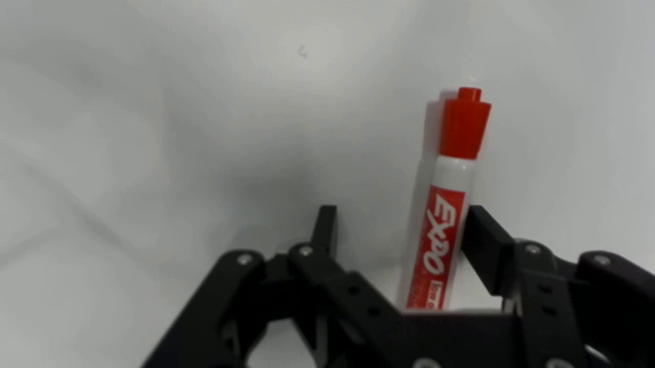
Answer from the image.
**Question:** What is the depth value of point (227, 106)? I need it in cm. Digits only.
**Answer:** 15.2

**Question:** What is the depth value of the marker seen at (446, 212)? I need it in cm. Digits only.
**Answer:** 15.9

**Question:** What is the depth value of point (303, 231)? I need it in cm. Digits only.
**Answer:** 16.6

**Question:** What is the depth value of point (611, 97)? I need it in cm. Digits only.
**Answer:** 16.9

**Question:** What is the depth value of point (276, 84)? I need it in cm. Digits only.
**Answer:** 15.2

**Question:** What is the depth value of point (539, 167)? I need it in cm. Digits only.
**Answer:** 17.3

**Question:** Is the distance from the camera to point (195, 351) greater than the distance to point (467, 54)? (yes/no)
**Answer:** no

